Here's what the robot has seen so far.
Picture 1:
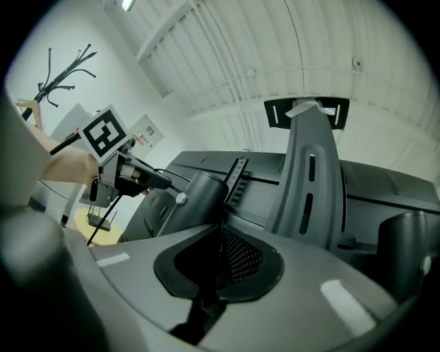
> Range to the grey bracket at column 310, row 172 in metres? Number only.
0.105
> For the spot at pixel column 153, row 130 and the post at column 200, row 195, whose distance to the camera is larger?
spot at pixel column 153, row 130
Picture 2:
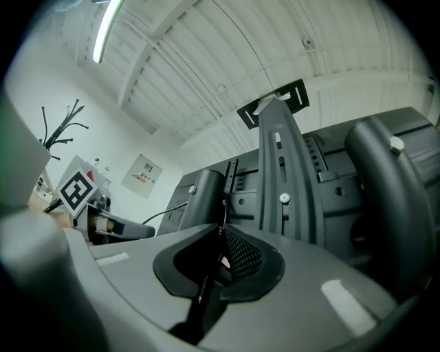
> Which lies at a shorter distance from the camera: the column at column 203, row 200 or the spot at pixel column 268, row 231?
spot at pixel column 268, row 231
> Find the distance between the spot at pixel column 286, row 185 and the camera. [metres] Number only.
0.112
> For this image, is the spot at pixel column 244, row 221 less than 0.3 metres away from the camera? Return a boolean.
true
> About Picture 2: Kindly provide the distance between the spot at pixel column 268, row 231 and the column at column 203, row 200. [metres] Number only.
0.091
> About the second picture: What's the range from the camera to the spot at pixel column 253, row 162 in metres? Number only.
0.315
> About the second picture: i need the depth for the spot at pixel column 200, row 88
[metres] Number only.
1.181
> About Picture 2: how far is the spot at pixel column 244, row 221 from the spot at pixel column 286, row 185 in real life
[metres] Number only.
0.073
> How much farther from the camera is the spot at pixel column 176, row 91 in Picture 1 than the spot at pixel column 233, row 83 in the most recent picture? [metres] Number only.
0.500
